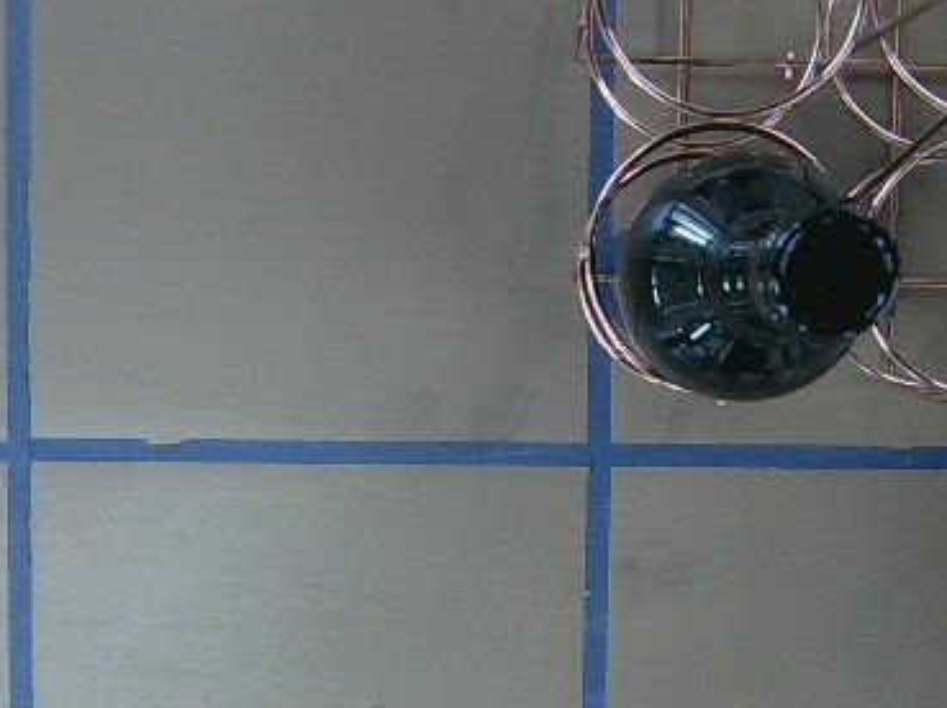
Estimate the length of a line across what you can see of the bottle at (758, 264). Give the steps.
True size: about 7.0 cm
Endpoints: (657, 372), (831, 187)
Size in pixels = sqrt((831 - 657)^2 + (372 - 187)^2) = 254 px
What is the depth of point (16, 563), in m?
0.505
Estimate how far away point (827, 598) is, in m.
0.497
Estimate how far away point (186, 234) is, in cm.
49.6
